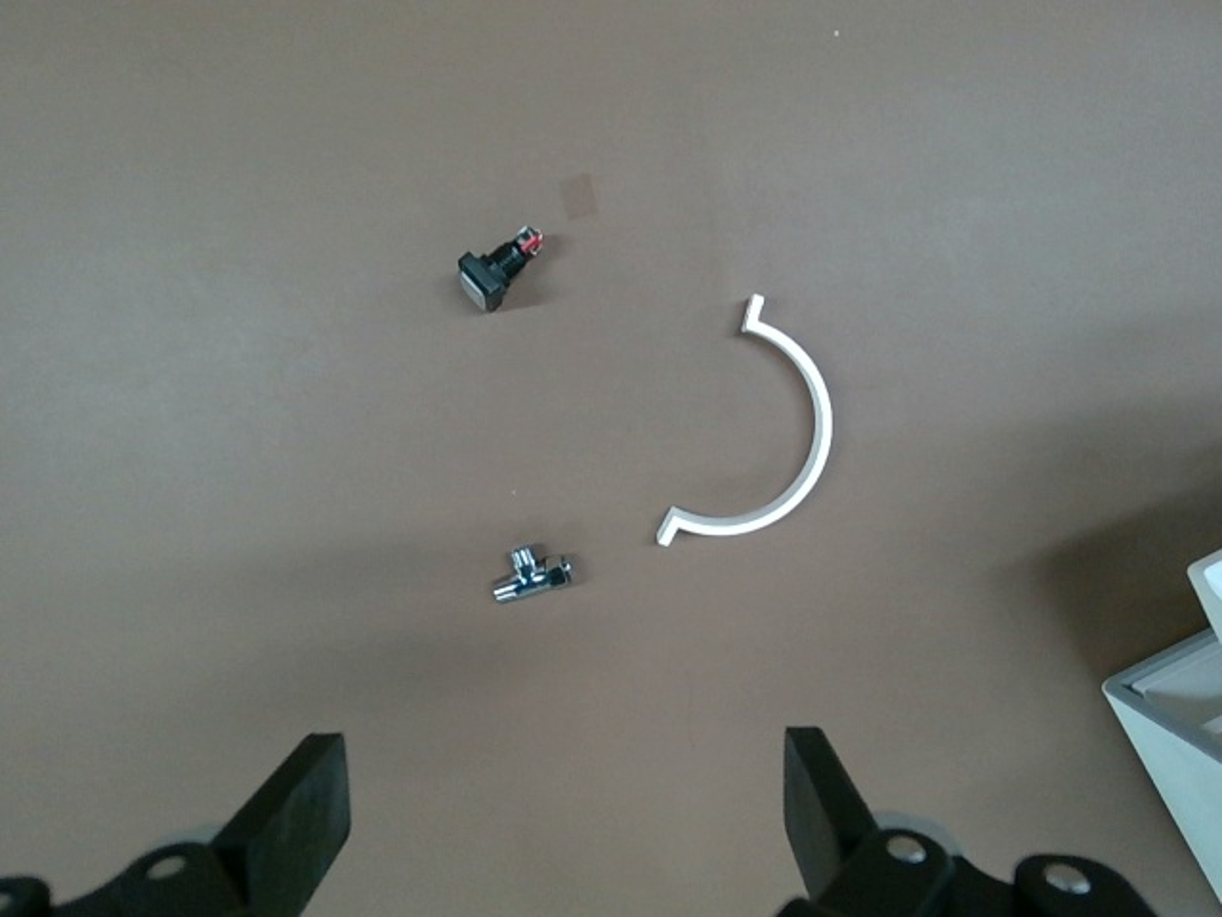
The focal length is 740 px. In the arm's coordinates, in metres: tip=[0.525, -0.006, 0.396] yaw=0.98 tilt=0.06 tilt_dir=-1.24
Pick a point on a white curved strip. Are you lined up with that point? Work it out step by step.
White curved strip: at (680, 520)
Going straight down, the gripper lands at: (623, 475)
Offset right in the image ≈ 0.042 m
Offset up in the image ≈ -0.032 m
Image right, in the arm's axes = (cos(yaw), sin(yaw)) = (cos(0.98), sin(0.98)) = (0.557, 0.830)
Image up, in the arm's axes = (-sin(yaw), cos(yaw)) = (-0.830, 0.557)
Move = offset right × image right + offset up × image up = 0.042 × (0.557, 0.830) + (-0.032) × (-0.830, 0.557) = (0.050, 0.017) m
Goal = tip + move = (0.525, -0.006) + (0.050, 0.017) = (0.575, 0.011) m
Length of the move = √(0.050² + 0.017²) = 0.053 m
Lined up (within 0.02 m)? 0.053 ≥ 0.02, so no
